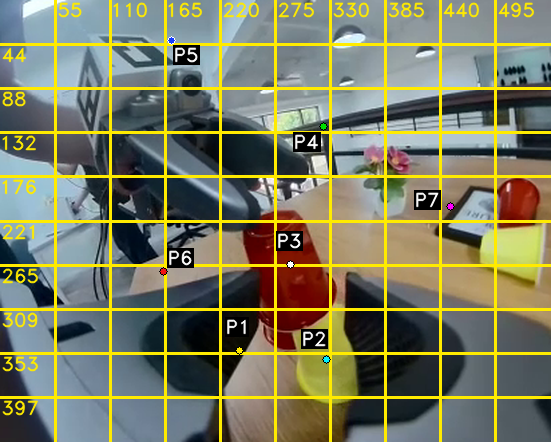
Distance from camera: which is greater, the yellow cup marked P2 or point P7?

Point P7

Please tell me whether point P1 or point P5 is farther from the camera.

Point P5

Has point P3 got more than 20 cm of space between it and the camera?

No

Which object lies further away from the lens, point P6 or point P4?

Point P4

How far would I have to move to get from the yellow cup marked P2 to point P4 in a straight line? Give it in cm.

About 128.4 cm

